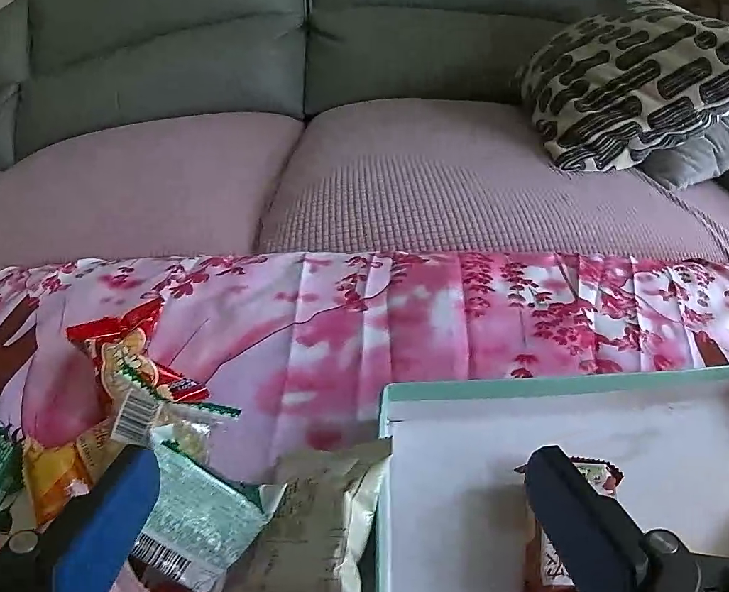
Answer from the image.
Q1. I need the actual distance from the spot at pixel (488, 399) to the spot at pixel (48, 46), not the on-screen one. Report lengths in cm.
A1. 123.5

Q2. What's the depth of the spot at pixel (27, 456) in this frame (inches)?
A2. 6.4

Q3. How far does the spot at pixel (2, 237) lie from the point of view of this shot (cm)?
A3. 44.3

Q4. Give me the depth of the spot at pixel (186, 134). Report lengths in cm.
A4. 67.7

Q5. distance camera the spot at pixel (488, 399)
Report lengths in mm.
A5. 218

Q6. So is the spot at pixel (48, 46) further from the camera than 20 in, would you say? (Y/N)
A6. Y

